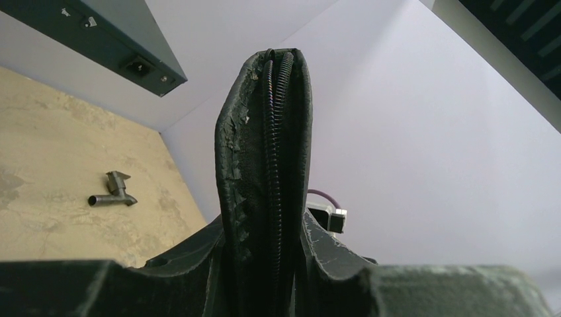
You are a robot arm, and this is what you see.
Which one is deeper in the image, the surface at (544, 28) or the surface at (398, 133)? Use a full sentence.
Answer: Out of the surface at (398, 133) and the surface at (544, 28), the one further from the camera is the surface at (544, 28).
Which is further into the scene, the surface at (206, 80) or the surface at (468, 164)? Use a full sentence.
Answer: Comparing the surface at (468, 164) and the surface at (206, 80), the more distant object is the surface at (206, 80).
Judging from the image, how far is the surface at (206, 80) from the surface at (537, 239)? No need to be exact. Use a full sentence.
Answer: distance from the surface at (206, 80) to the surface at (537, 239) is roughly 984 millimetres
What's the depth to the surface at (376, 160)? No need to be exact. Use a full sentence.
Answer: The z-distance from the camera to the surface at (376, 160) is 805 millimetres.
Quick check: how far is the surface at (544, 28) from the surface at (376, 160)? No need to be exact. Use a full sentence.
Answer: A string stretched from the surface at (544, 28) to the surface at (376, 160) would measure 2341 millimetres.
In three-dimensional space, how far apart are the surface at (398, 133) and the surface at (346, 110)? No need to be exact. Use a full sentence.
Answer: A straight line from the surface at (398, 133) to the surface at (346, 110) would be 162 millimetres long.
